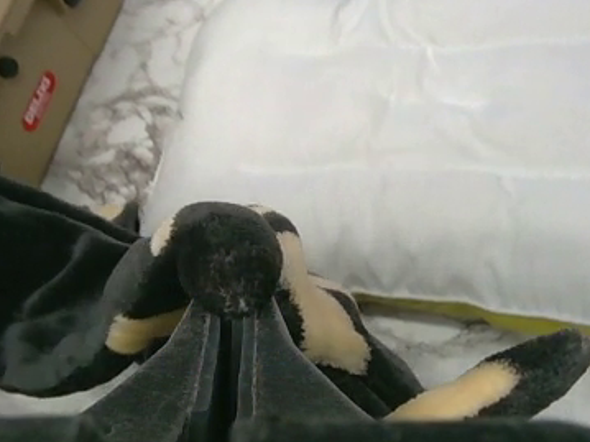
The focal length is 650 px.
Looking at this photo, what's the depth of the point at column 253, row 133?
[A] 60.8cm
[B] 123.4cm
[A]
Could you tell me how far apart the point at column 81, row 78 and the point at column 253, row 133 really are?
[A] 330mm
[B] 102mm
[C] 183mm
[A]
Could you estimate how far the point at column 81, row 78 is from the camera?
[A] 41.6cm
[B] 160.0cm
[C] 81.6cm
[C]
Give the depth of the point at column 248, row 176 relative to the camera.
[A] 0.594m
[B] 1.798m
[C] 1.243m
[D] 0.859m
[A]
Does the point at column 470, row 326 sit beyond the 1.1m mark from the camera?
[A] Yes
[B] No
[B]
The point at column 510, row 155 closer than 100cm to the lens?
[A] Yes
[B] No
[A]
